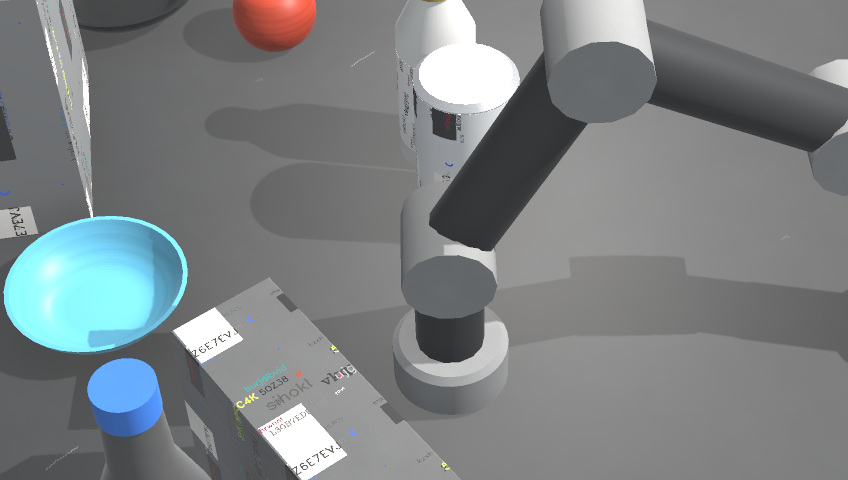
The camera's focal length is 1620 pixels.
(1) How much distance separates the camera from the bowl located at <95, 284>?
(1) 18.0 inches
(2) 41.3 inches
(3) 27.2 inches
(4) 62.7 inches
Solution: (2) 41.3 inches
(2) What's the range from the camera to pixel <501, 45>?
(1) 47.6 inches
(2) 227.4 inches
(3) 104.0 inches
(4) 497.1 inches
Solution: (1) 47.6 inches
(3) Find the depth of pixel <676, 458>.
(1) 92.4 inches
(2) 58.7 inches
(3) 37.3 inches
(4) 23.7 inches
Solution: (3) 37.3 inches
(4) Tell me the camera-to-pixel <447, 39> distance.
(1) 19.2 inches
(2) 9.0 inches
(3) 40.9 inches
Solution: (3) 40.9 inches
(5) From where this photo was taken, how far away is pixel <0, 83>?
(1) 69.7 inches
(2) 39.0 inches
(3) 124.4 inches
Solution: (2) 39.0 inches
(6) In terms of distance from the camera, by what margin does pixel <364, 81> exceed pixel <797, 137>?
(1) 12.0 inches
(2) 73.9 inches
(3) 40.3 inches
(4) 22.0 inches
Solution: (1) 12.0 inches
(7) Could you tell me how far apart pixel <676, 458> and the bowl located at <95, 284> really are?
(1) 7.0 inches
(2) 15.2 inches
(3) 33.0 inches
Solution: (2) 15.2 inches
